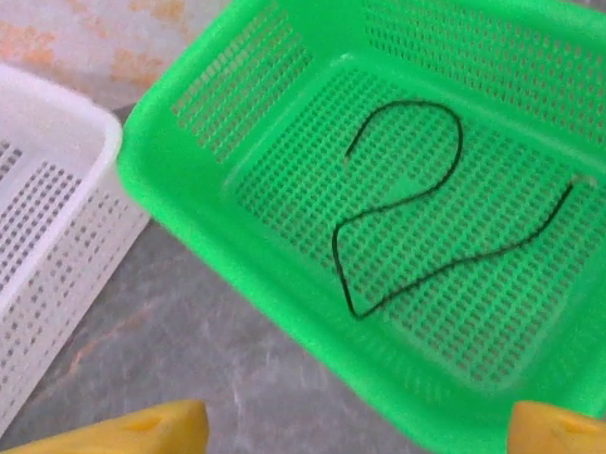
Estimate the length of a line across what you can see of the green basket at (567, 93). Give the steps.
True size ≈ 26.6 cm
Opposite edges: (300, 341), (582, 7)
Apparent size = √((582 − 300)² + (341 − 7)²) = 437 px
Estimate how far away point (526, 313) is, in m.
0.332
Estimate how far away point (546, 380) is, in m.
0.286
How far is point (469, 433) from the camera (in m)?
0.230
